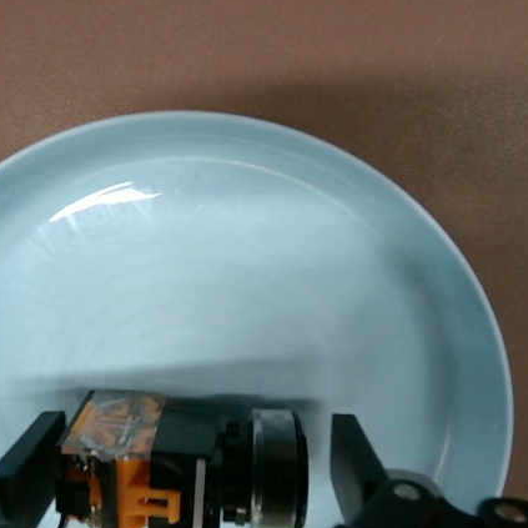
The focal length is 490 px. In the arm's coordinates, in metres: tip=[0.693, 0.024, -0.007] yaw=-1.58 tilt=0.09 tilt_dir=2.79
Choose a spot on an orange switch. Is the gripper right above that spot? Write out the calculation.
Orange switch: pixel (131, 497)
Where the gripper would land: (198, 442)
Gap right in the image ≈ -0.013 m
Gap up in the image ≈ 0.008 m, ignoring height (the point only appears below the landing spot because of the viewpoint)
Image right, in the arm's axes = (cos(yaw), sin(yaw)) = (cos(-1.58), sin(-1.58)) = (-0.009, -1.000)
Image up, in the arm's axes = (-sin(yaw), cos(yaw)) = (1.000, -0.009)
Move = gap right · image right + gap up · image up = -0.013 · (-0.009, -1.000) + 0.008 · (1.000, -0.009) = (0.008, 0.013) m
Goal = tip + move = (0.693, 0.024) + (0.008, 0.013) = (0.701, 0.037) m
Length of the move = √(0.008² + 0.013²) = 0.015 m
Lined up (within 0.02 m)? 0.015 < 0.02, so yes
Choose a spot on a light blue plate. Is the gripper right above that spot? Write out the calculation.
Light blue plate: pixel (200, 242)
Where the gripper would land: (198, 442)
Gap right in the image ≈ 0.004 m
Gap up in the image ≈ 0.070 m
Image right, in the arm's axes = (cos(yaw), sin(yaw)) = (cos(-1.58), sin(-1.58)) = (-0.009, -1.000)
Image up, in the arm's axes = (-sin(yaw), cos(yaw)) = (1.000, -0.009)
Move = gap right · image right + gap up · image up = 0.004 · (-0.009, -1.000) + 0.070 · (1.000, -0.009) = (0.070, -0.005) m
Goal = tip + move = (0.693, 0.024) + (0.070, -0.005) = (0.763, 0.019) m
Length of the move = √(0.070² + (-0.005)²) = 0.070 m
Lined up (within 0.02 m)? 0.070 ≥ 0.02, so no
